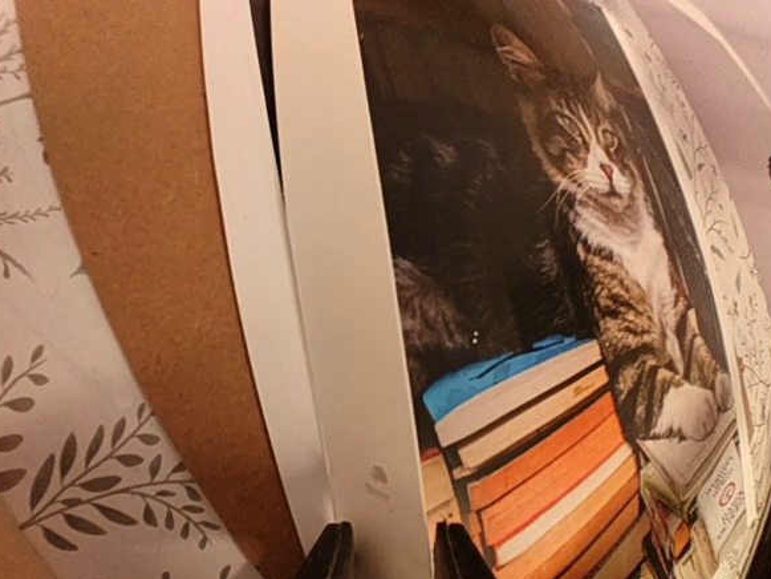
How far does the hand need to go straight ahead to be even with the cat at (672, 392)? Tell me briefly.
Roughly 92 mm ahead of the tips.
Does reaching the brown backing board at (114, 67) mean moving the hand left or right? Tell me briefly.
left
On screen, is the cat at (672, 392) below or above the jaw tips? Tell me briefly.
The cat at (672, 392) appears above the jaw tips in the picture.
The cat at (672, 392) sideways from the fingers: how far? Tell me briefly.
135 mm to the right.
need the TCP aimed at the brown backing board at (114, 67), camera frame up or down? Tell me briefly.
Up, toward the brown backing board at (114, 67).
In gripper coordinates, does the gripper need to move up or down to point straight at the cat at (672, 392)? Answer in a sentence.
Shift down.
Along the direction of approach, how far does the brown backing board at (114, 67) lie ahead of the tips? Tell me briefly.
47 mm.
